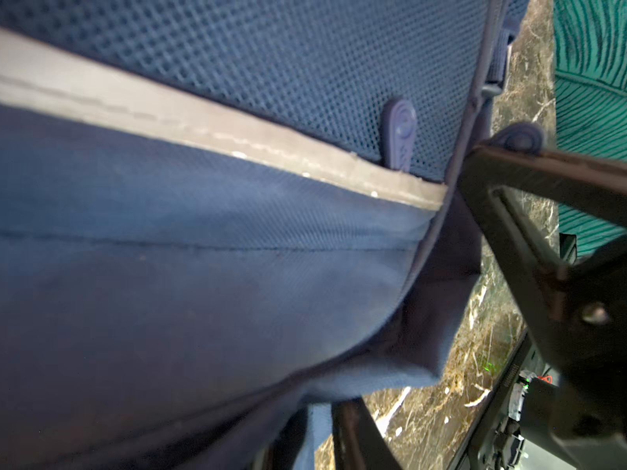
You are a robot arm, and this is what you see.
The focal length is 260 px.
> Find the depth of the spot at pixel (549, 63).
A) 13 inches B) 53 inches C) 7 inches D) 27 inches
A
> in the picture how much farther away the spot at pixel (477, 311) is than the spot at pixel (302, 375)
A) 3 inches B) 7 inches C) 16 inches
B
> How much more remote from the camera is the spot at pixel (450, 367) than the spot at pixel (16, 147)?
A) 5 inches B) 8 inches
B
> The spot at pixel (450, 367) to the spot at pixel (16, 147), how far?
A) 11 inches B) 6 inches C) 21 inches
A
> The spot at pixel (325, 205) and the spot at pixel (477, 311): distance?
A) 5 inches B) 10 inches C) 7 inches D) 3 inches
B
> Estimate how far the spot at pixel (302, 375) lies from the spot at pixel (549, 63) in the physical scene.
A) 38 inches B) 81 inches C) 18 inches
C
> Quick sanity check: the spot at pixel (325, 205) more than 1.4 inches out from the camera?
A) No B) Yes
B
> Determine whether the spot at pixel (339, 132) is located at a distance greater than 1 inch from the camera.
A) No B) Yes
B
